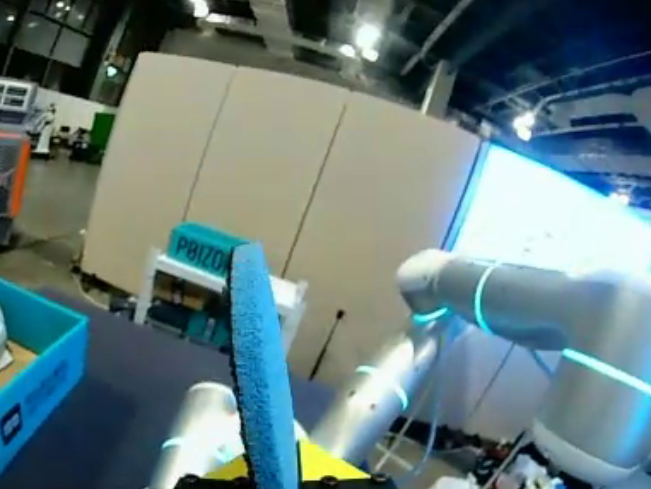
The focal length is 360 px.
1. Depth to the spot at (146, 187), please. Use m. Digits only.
2.26
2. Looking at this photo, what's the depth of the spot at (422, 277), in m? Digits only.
0.57
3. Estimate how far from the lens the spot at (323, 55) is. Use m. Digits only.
6.57
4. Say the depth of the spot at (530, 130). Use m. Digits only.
5.93
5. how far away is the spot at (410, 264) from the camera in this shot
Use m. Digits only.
0.62
